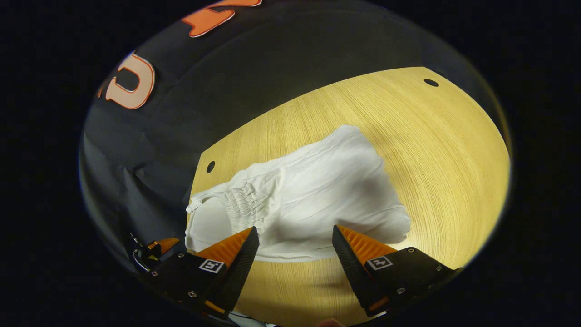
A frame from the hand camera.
**How far from the camera would you say the trousers at <313, 195> is? No need to be exact. Reply in plain English.**
About 21 centimeters from the camera.

**Need to know the nearer one: pixel <409, 144> or pixel <395, 111>. Reply in plain English.**
Looks like pixel <409, 144>.

**Does pixel <194, 230> or the gathered stretchy waist at <243, 200> sit farther from the camera? Reply in plain English.**
Pixel <194, 230> is further away.

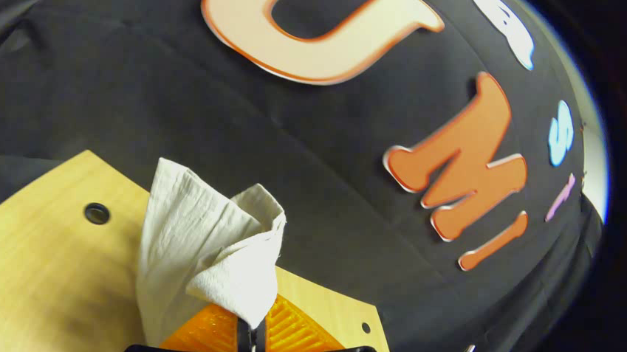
**How far from the camera would you say pixel <439, 124> is? No need to be exact. Reply in plain English.**
About 30 centimeters from the camera.

